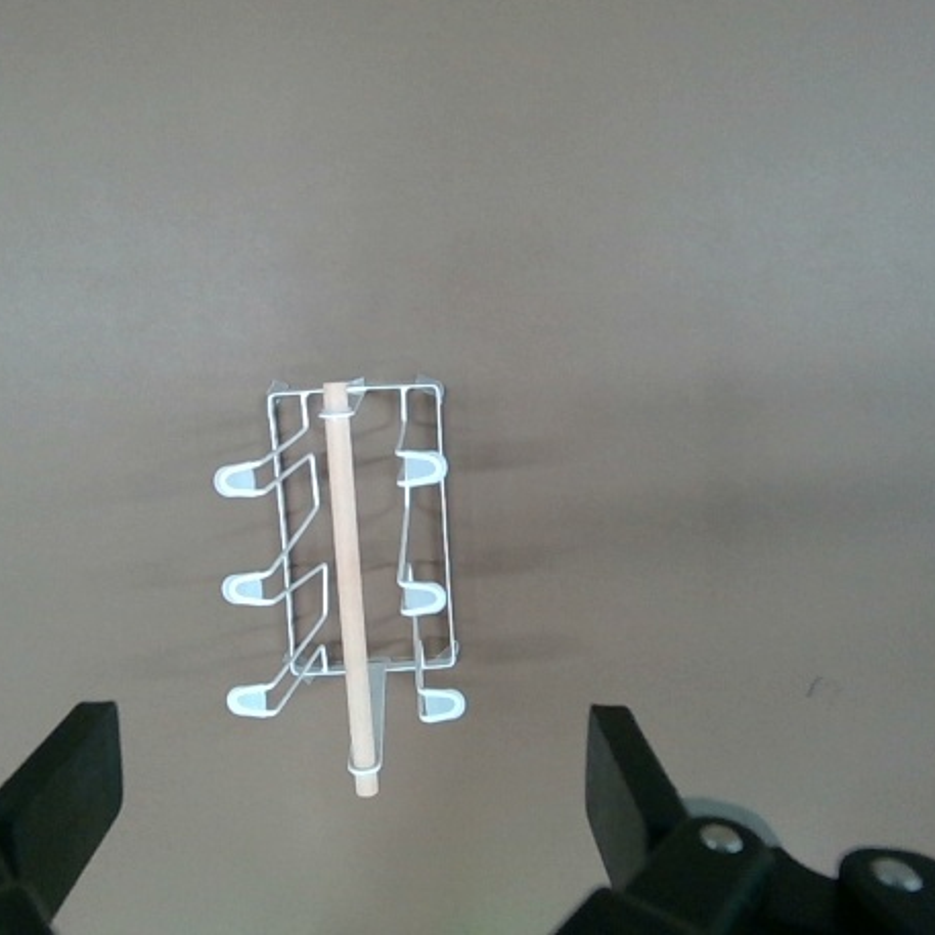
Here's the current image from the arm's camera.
The distance separating the cup holder @ <424, 600> from the fingertips is 31 centimetres.
